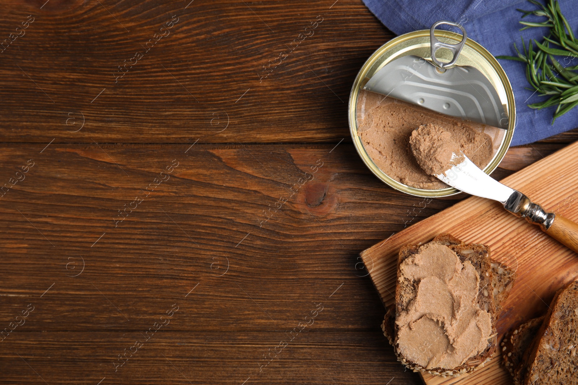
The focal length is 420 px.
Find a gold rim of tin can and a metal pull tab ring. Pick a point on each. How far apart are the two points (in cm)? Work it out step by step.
Gold rim of tin can: at (423, 51), depth ≈ 26.1 cm
Metal pull tab ring: at (445, 45), depth ≈ 25.2 cm
Gap in the image plane ≈ 1.0 cm
Depth gap = 26.1 - 25.2 = 0.9 cm
Distance = √(gap in the image plane² + depth gap²) = √(1.0² + 0.9²) = 1.3 cm
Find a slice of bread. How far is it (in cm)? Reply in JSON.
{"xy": [482, 298], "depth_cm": 26.2}
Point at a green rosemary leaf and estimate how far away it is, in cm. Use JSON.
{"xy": [551, 49], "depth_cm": 26.2}
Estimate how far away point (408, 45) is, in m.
0.263
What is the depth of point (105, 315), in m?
0.299
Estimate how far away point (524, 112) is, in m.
0.276
